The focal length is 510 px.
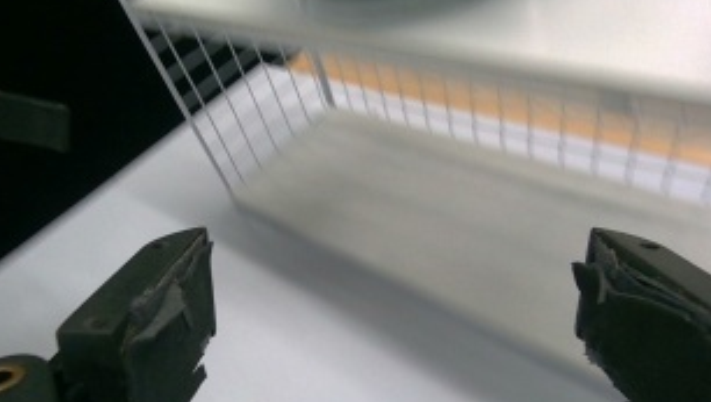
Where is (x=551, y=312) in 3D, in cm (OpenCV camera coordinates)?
(12.4, 7.1, 31.6)

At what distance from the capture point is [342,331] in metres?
0.36

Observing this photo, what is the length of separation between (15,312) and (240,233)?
0.22 meters

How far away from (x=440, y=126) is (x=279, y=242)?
0.18 meters

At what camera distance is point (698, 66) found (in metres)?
0.17

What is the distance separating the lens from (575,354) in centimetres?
29.5

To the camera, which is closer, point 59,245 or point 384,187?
point 384,187

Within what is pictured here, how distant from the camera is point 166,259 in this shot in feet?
0.27

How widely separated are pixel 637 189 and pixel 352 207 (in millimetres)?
217

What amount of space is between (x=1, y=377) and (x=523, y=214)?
359 mm

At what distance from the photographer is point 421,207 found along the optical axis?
40.9 centimetres

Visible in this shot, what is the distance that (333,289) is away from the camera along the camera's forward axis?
39.0 centimetres

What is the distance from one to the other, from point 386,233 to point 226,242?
0.15 metres

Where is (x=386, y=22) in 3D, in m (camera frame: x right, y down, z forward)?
(0.014, -0.081, 0.234)

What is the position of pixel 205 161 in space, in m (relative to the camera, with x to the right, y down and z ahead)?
(-0.164, -0.043, 0.556)

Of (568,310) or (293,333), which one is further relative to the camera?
(293,333)

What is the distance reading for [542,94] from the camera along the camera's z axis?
0.624 feet

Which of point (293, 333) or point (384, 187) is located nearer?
point (293, 333)

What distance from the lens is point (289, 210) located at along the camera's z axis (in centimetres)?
44.6

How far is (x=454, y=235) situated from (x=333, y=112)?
22.0 cm

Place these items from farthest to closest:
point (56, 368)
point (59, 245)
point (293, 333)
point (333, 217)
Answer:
point (59, 245)
point (333, 217)
point (293, 333)
point (56, 368)

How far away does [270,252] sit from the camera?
43.6 centimetres

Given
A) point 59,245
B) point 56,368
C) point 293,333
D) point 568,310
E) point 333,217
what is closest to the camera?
point 56,368
